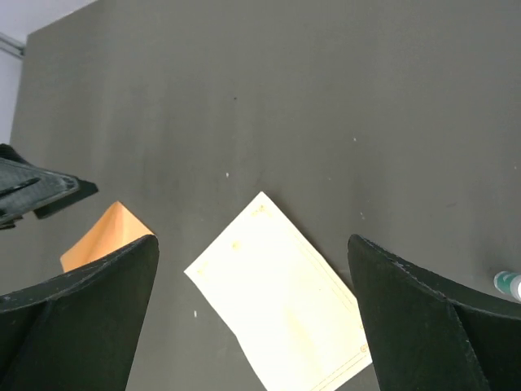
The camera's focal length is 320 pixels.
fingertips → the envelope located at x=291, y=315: 237 mm.
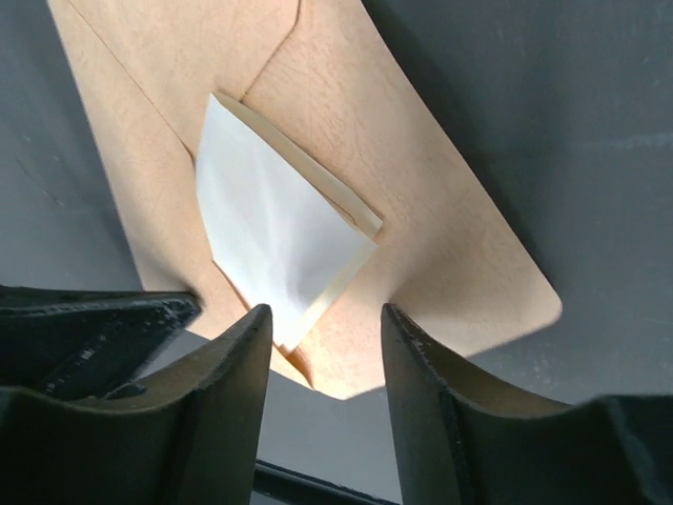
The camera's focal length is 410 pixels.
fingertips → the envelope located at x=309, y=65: 82 mm.
